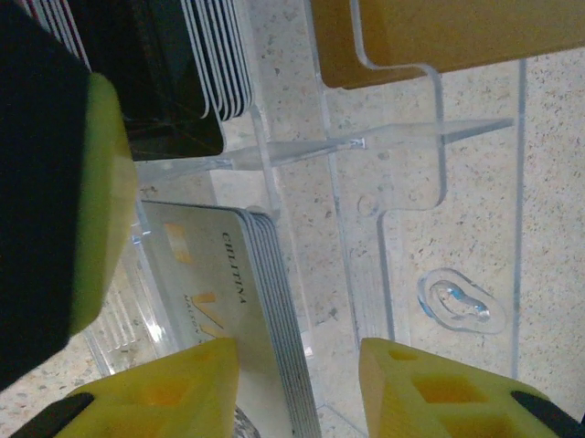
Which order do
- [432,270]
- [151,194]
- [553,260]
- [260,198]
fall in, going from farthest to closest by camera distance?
[553,260]
[432,270]
[260,198]
[151,194]

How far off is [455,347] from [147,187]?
0.746 feet

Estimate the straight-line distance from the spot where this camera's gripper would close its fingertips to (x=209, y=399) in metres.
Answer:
0.031

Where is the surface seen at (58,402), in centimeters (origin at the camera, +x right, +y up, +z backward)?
(-4.1, -3.2, -6.2)

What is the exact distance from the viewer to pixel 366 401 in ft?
0.292

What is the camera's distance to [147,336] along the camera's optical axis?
0.143 metres

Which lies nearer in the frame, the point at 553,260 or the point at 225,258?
the point at 225,258

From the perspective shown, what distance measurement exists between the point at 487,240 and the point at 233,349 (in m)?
0.212

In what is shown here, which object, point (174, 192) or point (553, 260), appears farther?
point (553, 260)

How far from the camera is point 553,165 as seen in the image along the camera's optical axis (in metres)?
0.259

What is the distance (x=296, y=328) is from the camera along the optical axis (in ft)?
0.278

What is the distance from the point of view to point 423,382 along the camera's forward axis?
0.070 m

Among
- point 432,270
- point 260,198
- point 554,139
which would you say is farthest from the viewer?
point 554,139

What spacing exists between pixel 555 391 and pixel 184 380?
41.3 centimetres

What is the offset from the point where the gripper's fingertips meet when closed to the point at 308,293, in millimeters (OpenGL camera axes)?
(6, 0, -85)

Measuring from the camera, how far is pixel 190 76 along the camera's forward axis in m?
0.068

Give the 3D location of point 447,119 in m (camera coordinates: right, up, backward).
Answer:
(0.086, 0.057, -0.198)

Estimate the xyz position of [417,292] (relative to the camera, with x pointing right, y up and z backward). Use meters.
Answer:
(0.075, -0.042, -0.216)

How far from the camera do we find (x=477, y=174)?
0.722 ft

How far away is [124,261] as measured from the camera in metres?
0.131

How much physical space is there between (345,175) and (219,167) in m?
0.062

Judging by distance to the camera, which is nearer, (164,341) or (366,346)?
(366,346)

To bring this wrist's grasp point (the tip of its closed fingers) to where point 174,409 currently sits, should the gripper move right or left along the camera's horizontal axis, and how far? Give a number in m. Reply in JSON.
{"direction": "left", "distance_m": 0.022}

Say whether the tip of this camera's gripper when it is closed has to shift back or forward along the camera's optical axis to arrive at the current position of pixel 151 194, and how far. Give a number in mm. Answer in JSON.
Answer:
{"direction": "forward", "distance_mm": 39}

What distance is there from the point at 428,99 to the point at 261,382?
0.539ft

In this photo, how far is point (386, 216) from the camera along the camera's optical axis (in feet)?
0.628

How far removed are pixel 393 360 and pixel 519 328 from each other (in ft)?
0.893
